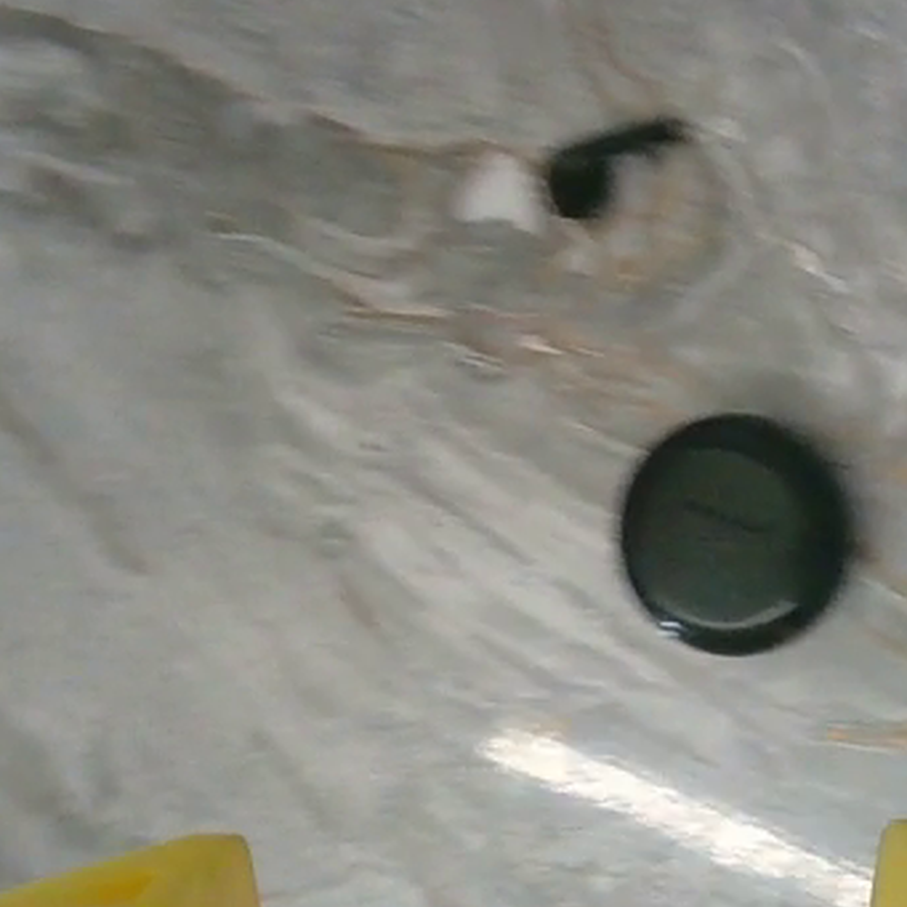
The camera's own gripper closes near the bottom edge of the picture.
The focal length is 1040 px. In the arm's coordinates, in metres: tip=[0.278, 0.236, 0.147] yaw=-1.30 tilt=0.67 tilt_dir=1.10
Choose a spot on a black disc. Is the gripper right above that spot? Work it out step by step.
Black disc: pixel (738, 533)
Where the gripper would land: (895, 650)
Offset right in the image ≈ -0.027 m
Offset up in the image ≈ 0.024 m
Image right, in the arm's axes = (cos(yaw), sin(yaw)) = (cos(-1.30), sin(-1.30)) = (0.267, -0.964)
Image up, in the arm's axes = (-sin(yaw), cos(yaw)) = (0.964, 0.267)
Move = offset right · image right + offset up · image up = -0.027 · (0.267, -0.964) + 0.024 · (0.964, 0.267) = (0.016, 0.032) m
New position = tip + move = (0.278, 0.236) + (0.016, 0.032) = (0.294, 0.268) m
Distance to move = √(0.016² + 0.032²) = 0.036 m
Lined up (within 0.02 m)? 0.036 ≥ 0.02, so no
